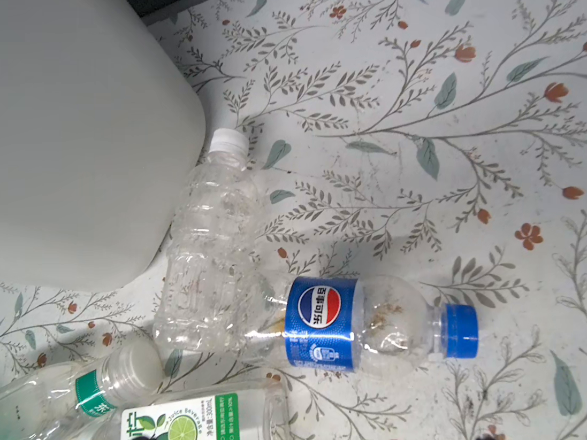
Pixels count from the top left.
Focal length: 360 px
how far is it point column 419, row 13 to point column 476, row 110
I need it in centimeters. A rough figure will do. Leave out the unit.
11
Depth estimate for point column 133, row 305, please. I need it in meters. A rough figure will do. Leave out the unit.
0.34
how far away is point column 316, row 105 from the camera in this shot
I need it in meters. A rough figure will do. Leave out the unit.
0.33
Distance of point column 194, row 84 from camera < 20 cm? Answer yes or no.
no
